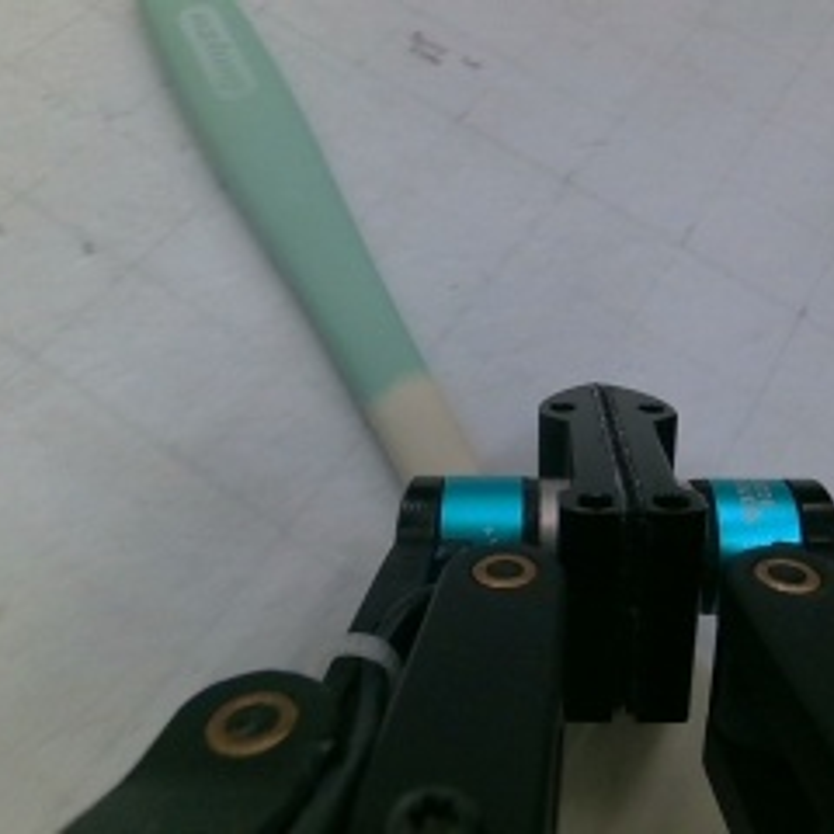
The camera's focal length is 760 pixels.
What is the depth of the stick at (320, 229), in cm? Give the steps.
Real size: about 1.5 cm
Endpoints: (268, 256), (349, 215)
Apparent size = sqrt((349 - 268)^2 + (256 - 215)^2) = 91 px
Distance from the camera = focal length * real size / apparent size = 760 * 1.5 / 91 = 12.5 cm
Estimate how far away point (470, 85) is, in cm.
14.6
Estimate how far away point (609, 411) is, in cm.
9.5
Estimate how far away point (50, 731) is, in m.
0.091
